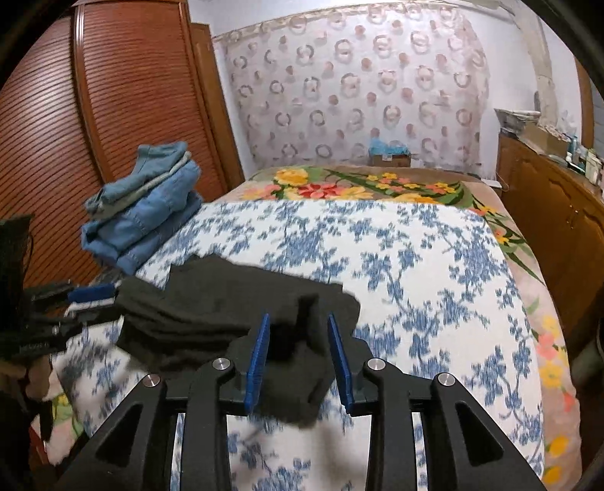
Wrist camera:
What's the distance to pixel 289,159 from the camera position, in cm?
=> 219.4 centimeters
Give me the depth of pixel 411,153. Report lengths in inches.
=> 69.5 inches
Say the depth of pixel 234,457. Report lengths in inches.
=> 4.6 inches
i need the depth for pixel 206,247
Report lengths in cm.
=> 36.1 centimeters
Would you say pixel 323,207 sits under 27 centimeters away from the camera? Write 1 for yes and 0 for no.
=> 0
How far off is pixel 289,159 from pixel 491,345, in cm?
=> 225.2 centimeters
